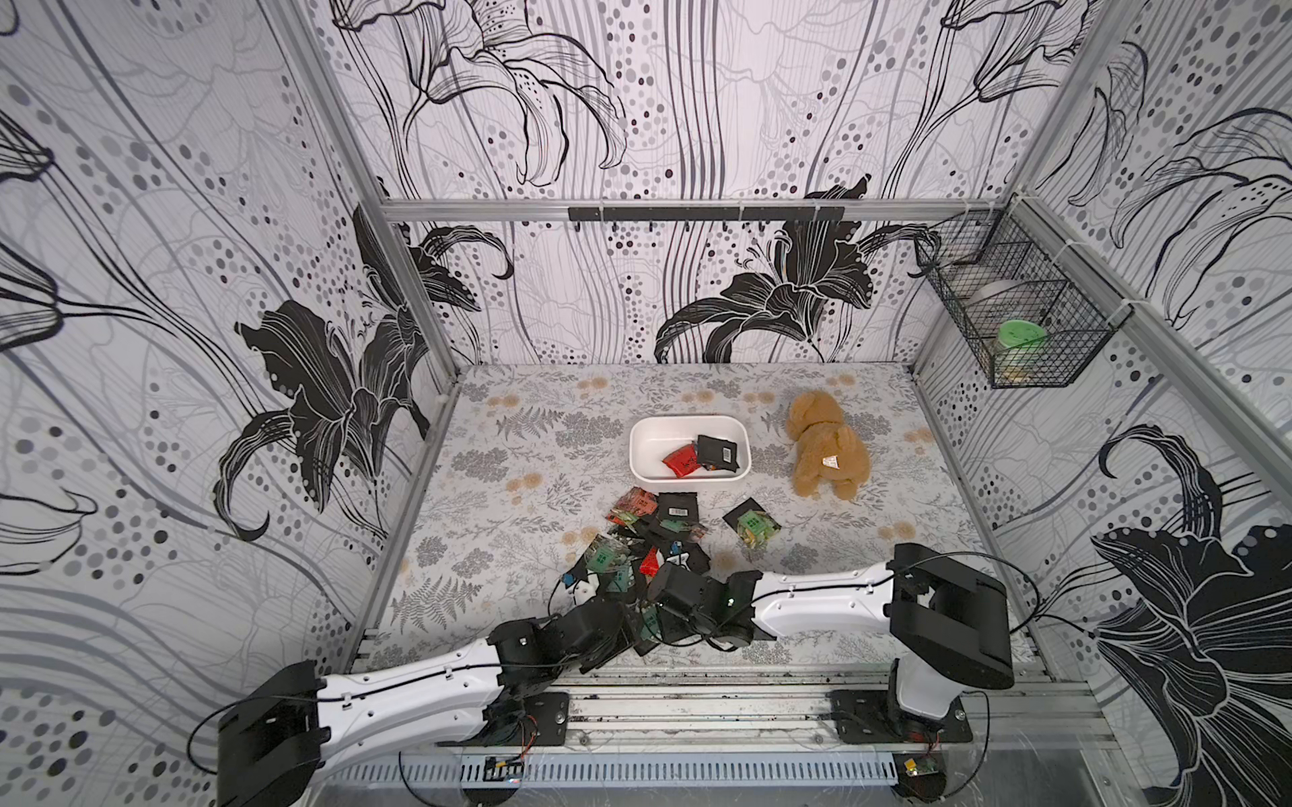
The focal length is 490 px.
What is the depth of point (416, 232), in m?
0.985
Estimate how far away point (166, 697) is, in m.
0.567
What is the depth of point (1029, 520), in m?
0.906
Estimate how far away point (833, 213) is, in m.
0.928
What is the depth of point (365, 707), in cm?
47.8
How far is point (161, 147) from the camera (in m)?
0.540
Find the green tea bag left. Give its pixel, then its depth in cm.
(607, 555), 91.7 cm
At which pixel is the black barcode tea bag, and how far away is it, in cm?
(677, 512), 95.1 cm
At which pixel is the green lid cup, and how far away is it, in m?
(1018, 348), 0.729 m
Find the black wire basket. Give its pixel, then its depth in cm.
(1032, 313), 91.3 cm
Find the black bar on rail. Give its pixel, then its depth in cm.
(802, 214), 93.2 cm
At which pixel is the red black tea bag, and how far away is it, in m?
(636, 504), 0.968 m
